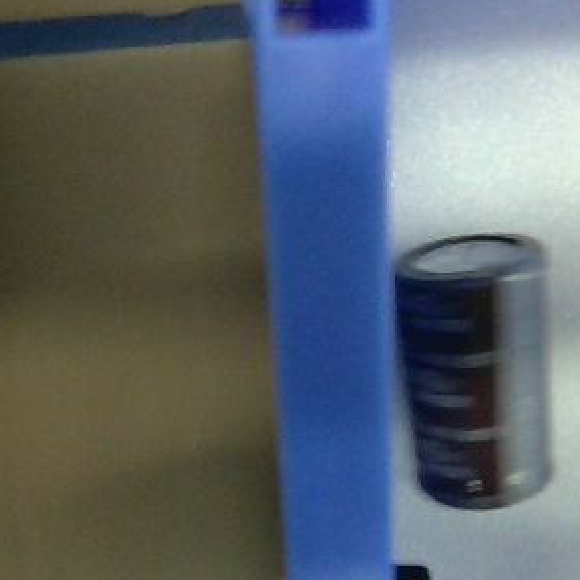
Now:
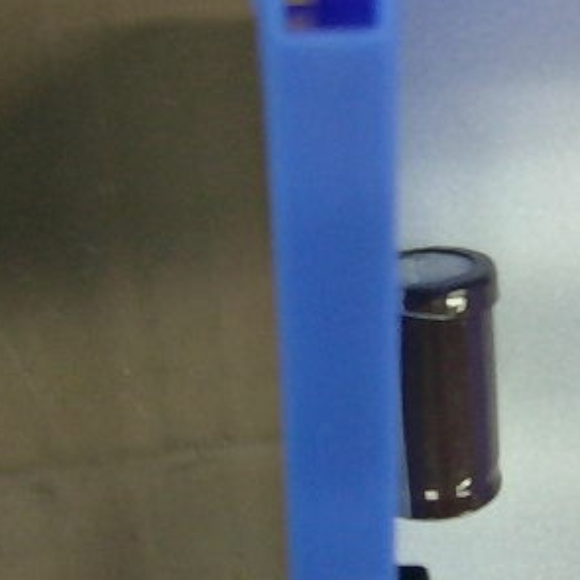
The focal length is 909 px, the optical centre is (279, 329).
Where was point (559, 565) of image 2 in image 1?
out of view
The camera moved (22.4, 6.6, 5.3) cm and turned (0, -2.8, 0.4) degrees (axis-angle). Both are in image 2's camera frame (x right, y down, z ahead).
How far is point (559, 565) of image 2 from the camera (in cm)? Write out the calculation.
Same point in image 1: out of view, so can't triangulate
Estimated depth ≈ 30.1 cm
